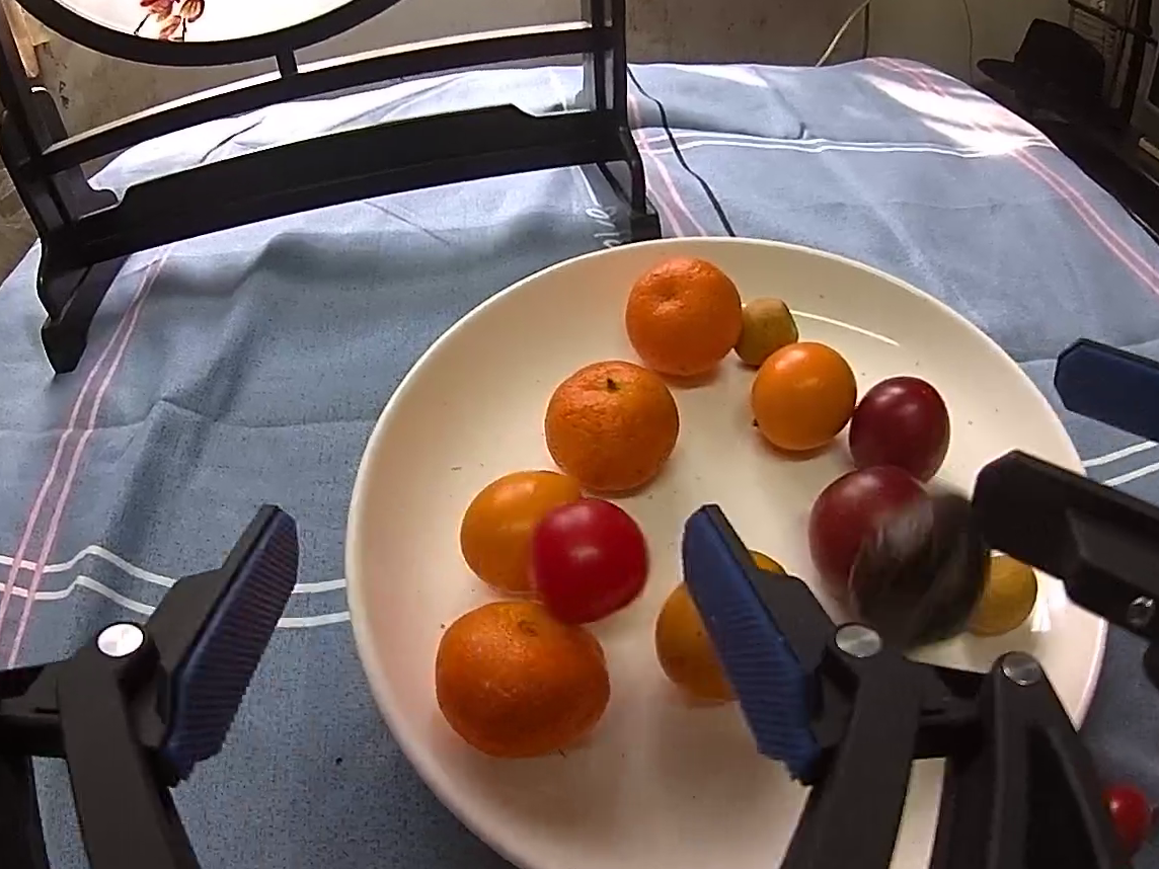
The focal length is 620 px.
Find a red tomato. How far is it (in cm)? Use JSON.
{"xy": [590, 556], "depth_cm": 13.8}
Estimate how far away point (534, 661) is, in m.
0.13
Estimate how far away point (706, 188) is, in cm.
35.3
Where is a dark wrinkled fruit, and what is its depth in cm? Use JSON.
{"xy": [922, 560], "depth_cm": 11.6}
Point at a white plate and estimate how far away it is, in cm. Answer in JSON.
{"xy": [663, 821], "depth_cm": 12.1}
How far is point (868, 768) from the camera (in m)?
0.05
